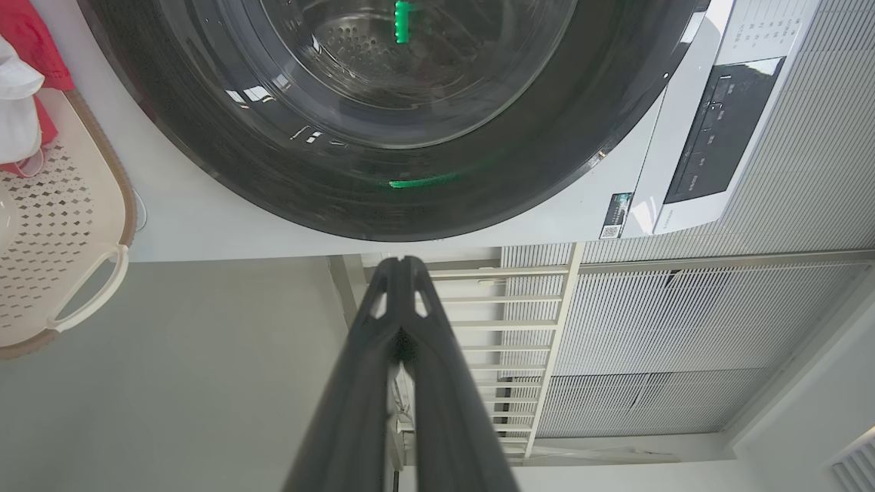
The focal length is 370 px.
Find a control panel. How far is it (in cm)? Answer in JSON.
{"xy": [723, 131], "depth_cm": 46.3}
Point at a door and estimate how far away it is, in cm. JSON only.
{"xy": [406, 38], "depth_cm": 38.6}
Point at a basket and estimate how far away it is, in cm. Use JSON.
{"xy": [60, 246], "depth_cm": 42.6}
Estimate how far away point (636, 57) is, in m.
0.31
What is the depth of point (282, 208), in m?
0.40
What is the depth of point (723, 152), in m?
0.48
